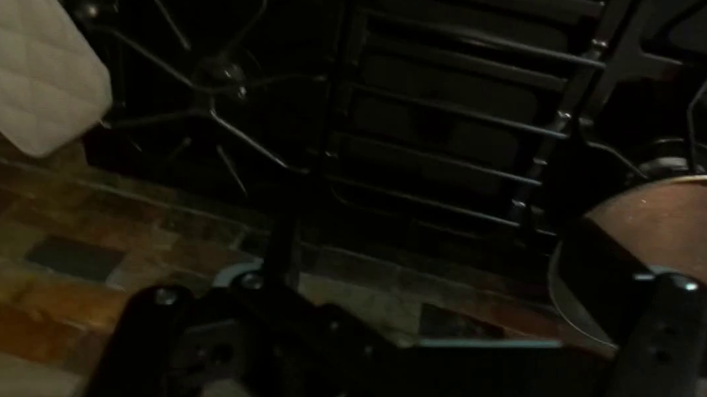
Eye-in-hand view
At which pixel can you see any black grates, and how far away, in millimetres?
(458, 113), 451 millimeters

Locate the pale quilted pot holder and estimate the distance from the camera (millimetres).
(12, 54), 507 millimeters

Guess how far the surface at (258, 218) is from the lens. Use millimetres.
603 millimeters

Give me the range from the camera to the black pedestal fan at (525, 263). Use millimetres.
not in view

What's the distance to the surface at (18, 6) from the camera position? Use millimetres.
476 millimeters

